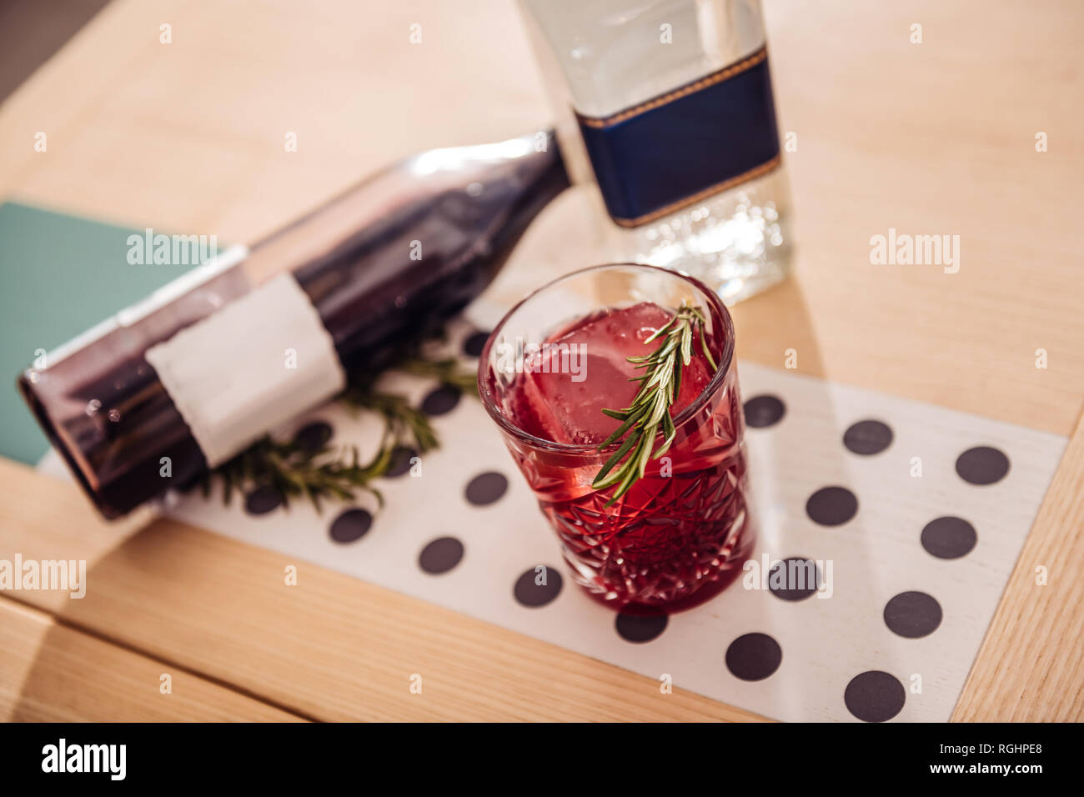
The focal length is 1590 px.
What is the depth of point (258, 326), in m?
0.577
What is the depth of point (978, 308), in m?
0.578
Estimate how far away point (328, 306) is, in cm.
59.3
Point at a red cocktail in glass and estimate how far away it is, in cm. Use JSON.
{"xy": [573, 428], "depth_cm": 49.3}
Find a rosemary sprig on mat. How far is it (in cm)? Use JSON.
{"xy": [343, 461], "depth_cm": 60.1}
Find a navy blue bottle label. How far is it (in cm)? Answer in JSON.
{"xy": [685, 143], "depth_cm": 56.7}
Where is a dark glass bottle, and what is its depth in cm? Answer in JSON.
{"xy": [343, 276], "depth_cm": 59.9}
